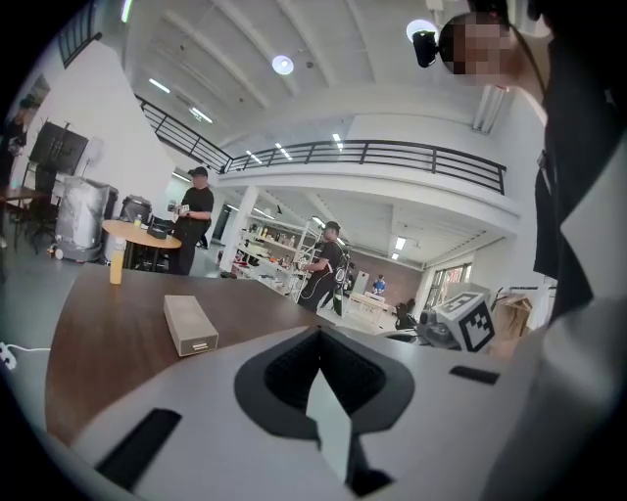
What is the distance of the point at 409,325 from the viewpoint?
3.039m

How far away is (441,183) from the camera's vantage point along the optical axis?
158.1 cm

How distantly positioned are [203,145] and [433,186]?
6130 mm

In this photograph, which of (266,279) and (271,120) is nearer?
(266,279)

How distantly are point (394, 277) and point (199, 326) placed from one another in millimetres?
6165

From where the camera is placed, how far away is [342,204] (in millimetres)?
3532

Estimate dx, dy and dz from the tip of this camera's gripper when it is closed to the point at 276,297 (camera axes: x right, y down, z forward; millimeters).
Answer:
(-289, 278, 900)

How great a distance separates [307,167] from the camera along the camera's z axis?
2565 millimetres

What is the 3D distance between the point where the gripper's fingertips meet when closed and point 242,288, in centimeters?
99.3

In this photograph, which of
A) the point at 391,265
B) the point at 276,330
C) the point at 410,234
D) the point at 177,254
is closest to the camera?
the point at 276,330

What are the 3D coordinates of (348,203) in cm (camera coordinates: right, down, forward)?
(76.3, -116.0, 338.6)

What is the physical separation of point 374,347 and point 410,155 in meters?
3.108

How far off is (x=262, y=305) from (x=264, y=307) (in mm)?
21

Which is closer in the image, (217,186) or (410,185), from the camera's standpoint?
(410,185)

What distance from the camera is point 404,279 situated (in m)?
5.257

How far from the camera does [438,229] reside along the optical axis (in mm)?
2725

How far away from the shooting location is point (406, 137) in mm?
2163

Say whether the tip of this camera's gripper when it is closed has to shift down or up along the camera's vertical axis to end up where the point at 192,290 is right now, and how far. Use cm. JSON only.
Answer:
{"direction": "down", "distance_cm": 14.3}

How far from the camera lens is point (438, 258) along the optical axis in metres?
4.138

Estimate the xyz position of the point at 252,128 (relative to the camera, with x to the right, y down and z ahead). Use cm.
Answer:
(-251.2, -485.0, 456.2)

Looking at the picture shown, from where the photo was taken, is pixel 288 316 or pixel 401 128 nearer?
pixel 288 316

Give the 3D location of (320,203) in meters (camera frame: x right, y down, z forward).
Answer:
(0.115, -1.205, 3.554)

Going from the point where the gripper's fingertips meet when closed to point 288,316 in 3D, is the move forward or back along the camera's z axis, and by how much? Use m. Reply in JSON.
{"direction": "forward", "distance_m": 0.692}

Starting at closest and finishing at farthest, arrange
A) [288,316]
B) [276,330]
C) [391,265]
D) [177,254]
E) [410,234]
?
[276,330] < [288,316] < [177,254] < [410,234] < [391,265]

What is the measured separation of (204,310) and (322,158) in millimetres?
3282

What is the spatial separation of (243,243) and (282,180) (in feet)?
5.676

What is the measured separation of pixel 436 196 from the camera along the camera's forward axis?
1645 mm
